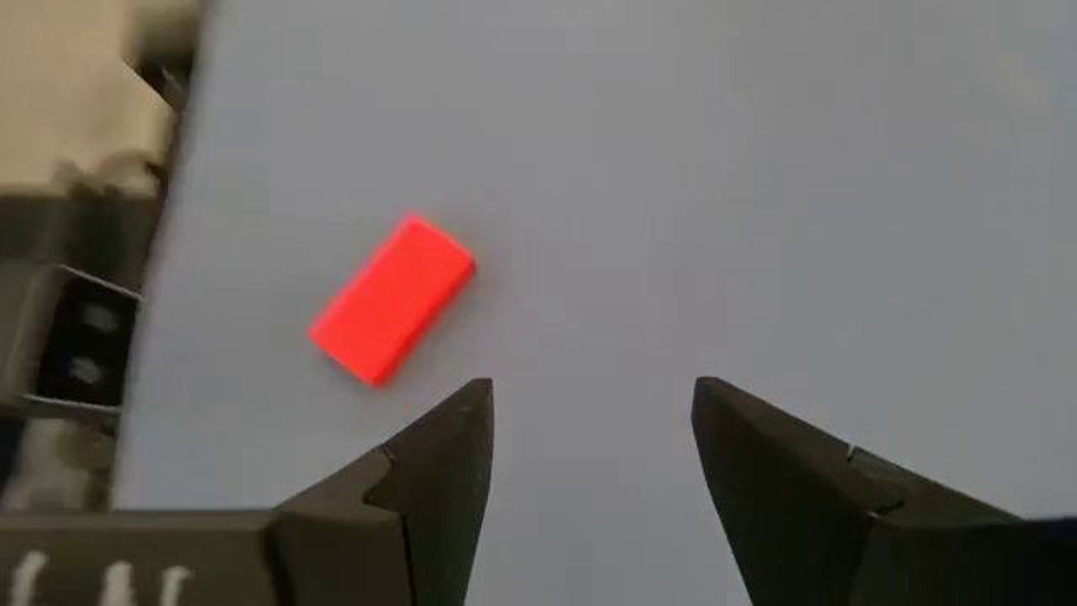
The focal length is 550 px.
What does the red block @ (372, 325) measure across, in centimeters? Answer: It measures about 3.4 cm.
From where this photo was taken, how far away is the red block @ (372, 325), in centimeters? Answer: 20.6 cm or so.
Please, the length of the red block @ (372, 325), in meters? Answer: Around 0.063 m, longest side.
